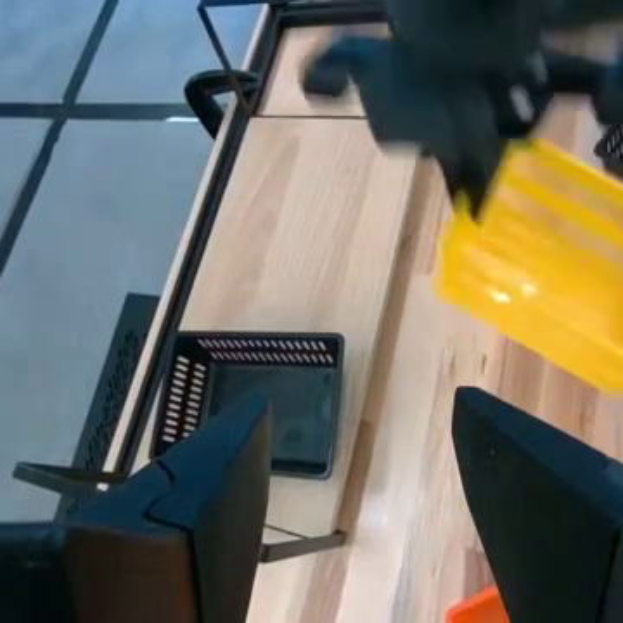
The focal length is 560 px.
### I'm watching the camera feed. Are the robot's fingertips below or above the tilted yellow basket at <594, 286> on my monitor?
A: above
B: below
B

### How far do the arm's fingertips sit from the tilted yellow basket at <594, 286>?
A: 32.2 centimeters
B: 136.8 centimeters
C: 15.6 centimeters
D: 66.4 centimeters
A

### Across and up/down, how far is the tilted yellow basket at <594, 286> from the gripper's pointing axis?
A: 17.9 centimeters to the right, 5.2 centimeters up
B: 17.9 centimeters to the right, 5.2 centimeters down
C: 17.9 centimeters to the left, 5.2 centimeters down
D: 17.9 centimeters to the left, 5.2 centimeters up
B

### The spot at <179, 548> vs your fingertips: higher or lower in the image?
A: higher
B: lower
B

